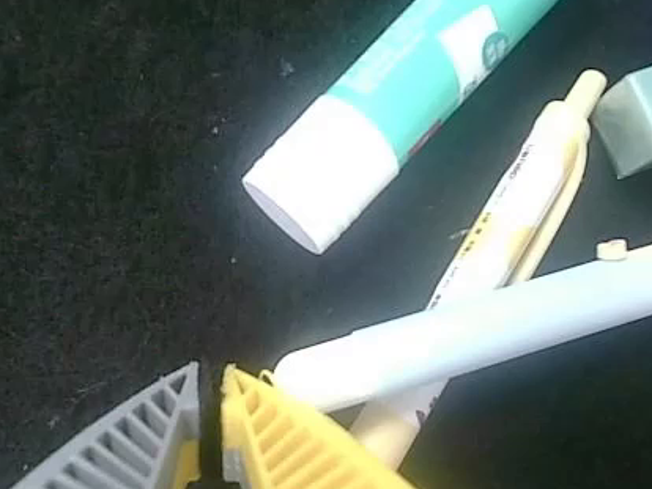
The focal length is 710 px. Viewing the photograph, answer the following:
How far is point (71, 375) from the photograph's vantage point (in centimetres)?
13.3

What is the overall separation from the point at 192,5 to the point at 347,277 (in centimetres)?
6.3

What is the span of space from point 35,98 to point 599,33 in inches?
4.48

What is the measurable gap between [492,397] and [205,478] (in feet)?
0.186

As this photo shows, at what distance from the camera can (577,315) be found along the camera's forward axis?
4.94 inches

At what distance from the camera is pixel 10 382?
131mm

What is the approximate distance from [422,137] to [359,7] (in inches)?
1.33

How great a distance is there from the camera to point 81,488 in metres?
0.093

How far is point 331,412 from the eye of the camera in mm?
125

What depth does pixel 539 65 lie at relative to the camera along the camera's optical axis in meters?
0.150

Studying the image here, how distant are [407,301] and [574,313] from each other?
0.031m

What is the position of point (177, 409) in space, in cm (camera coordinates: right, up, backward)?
(-2.4, -2.7, -11.3)

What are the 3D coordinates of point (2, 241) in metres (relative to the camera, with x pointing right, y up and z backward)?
(-0.062, 0.001, -0.135)

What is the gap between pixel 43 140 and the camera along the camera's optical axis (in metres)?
0.138

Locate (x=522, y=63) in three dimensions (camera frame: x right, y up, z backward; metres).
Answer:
(0.039, 0.036, -0.149)

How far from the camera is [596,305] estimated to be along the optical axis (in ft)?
0.413

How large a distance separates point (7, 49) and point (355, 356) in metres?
0.091

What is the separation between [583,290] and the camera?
0.126m
